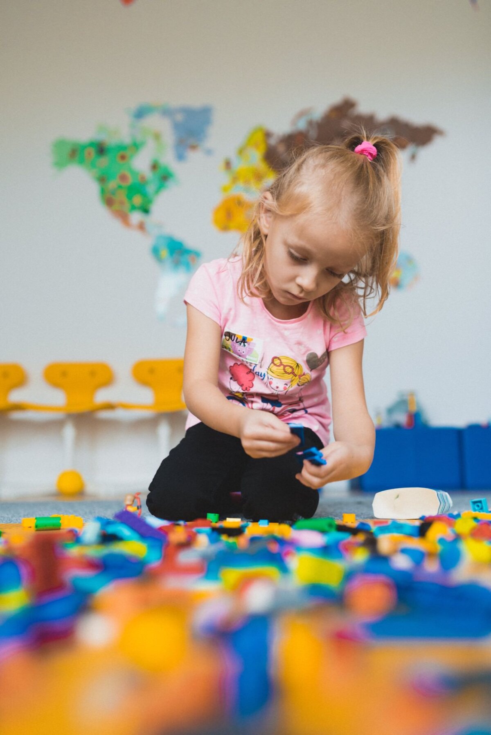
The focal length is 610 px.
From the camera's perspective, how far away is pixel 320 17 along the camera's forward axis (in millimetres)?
2938

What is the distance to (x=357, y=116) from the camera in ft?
9.54

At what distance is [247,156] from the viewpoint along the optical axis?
2.89 meters

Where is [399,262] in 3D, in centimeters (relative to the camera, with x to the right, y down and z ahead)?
(72, -49, 287)

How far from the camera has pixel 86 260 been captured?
2.87 metres

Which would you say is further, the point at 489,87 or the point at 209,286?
the point at 489,87

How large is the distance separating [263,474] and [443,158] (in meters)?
2.38

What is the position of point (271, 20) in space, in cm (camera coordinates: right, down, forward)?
(12, -166, 294)

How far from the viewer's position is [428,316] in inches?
113

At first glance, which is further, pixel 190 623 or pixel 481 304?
pixel 481 304

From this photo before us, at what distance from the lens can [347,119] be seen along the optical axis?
290 cm

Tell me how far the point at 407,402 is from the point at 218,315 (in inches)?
73.2

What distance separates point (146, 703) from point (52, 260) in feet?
9.15

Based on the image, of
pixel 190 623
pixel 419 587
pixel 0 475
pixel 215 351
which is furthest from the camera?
pixel 0 475

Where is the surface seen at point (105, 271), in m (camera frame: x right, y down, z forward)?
(-0.65, -0.45, 2.86)

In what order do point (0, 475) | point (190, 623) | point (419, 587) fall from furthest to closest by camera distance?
point (0, 475), point (419, 587), point (190, 623)

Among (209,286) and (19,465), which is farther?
(19,465)

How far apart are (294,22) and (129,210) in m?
1.21

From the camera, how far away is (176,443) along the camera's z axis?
9.16 feet

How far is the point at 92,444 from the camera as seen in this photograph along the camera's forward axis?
109 inches

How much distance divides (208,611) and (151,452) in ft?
7.92

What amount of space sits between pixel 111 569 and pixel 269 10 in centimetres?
306

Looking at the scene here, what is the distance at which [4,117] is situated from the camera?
2898mm
